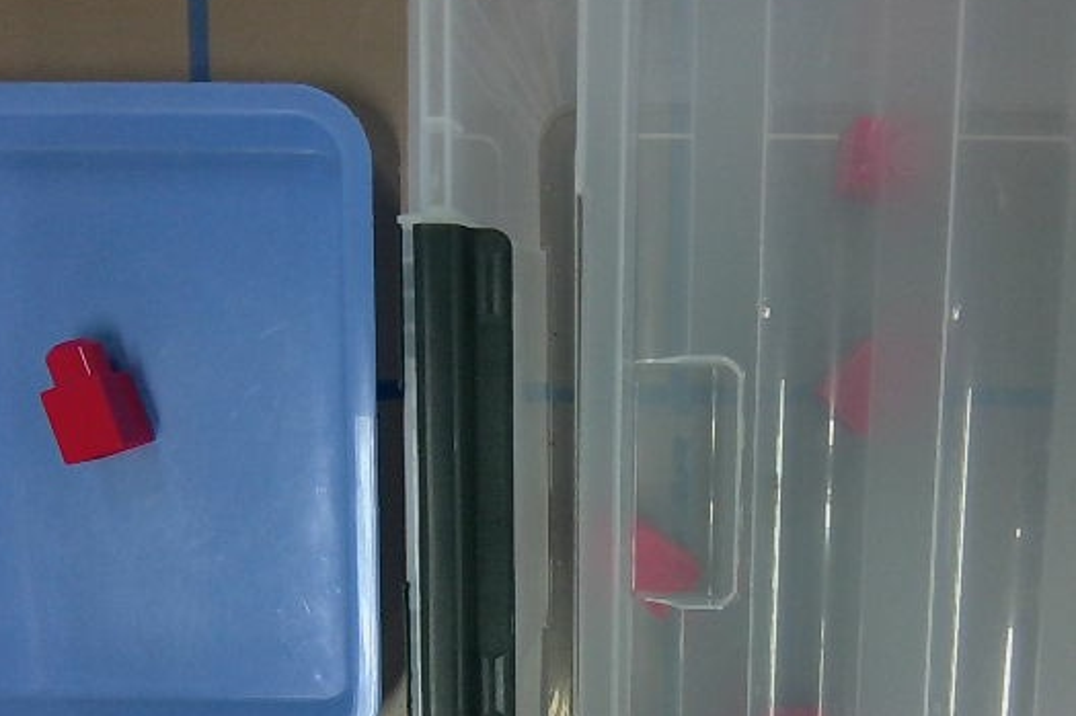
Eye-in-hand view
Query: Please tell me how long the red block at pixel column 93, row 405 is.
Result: 0.057 metres
